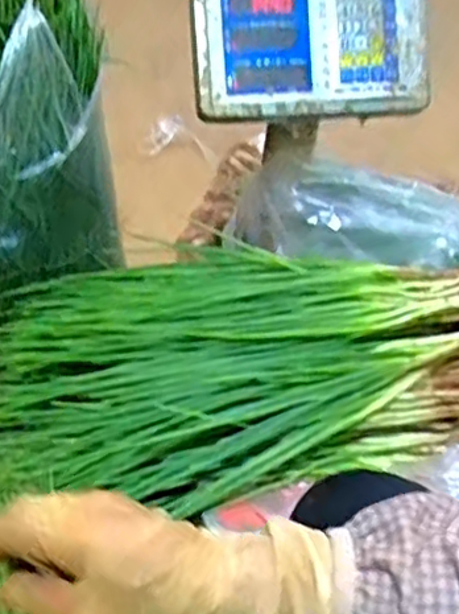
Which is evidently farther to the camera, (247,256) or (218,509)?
(247,256)

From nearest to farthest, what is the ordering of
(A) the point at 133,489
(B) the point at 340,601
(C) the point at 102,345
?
(B) the point at 340,601
(A) the point at 133,489
(C) the point at 102,345

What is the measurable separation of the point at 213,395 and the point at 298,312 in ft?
0.398

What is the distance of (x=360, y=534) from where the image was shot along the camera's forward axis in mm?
357

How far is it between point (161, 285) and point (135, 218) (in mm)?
961

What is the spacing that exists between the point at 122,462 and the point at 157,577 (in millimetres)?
349

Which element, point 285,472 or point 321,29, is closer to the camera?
point 285,472

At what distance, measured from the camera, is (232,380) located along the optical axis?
70.8 centimetres

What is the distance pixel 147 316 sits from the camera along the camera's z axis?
2.522 feet

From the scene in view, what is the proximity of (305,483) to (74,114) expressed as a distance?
42.4 centimetres

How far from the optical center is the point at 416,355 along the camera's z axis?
72.2 cm

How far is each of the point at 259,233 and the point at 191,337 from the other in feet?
0.722

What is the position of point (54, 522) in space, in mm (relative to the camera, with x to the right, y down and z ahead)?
(-83, 102, 344)

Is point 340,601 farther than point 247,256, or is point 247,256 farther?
point 247,256

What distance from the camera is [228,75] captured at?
80.2cm

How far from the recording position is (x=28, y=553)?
0.340 metres

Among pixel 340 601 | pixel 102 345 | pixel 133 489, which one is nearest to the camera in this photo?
pixel 340 601

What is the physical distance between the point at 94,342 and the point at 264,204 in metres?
0.264

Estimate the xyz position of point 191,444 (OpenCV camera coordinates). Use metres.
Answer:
(-0.035, 0.128, 0.689)

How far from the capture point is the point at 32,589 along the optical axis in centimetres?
34.8

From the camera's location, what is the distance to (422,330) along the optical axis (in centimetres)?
74.9

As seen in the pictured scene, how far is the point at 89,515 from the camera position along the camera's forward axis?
0.348 m

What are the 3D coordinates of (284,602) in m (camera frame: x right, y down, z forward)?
(0.025, 0.134, 0.333)
